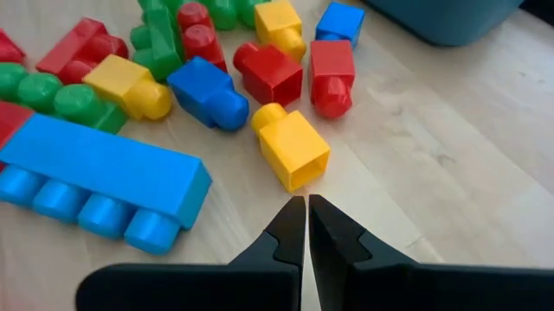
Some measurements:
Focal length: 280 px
<question>how big is the yellow block near (124,85) lengthwise
[centimeters] No need to be exact. Don't use digits.</question>
<answer>six centimetres</answer>
<question>In the actual world, the yellow block near (124,85) is how far from the red block near (331,74)? [centimeters] No need to be exact. Don't use digits.</question>
<answer>fifteen centimetres</answer>
<question>Tell me if the yellow block near (124,85) would slide into a 7.6 centimetres opening without touching the sides. (yes/no)</question>
<answer>yes</answer>
<question>Does the red block near (331,74) measure less than 5 centimetres from side to side? (yes/no)</question>
<answer>yes</answer>
<question>Let me know the depth of the yellow block near (124,85). [centimeters] No need to be exact. Don't use digits.</question>
<answer>twenty centimetres</answer>
<question>Which is at less depth: the red block near (331,74) or the long blue block near (97,180)?</question>
<answer>the long blue block</answer>
